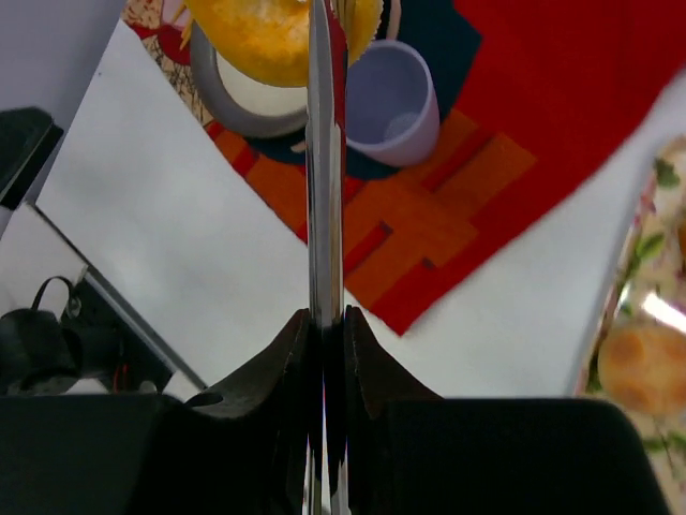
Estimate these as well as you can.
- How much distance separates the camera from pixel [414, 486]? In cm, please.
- 3.0 cm
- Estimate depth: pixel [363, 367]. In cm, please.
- 9.1 cm
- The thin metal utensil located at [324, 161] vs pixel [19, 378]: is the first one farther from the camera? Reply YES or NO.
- NO
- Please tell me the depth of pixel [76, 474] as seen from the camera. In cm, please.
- 3.1 cm
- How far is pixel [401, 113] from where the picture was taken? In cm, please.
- 39.6 cm
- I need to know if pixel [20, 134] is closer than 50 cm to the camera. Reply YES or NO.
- YES
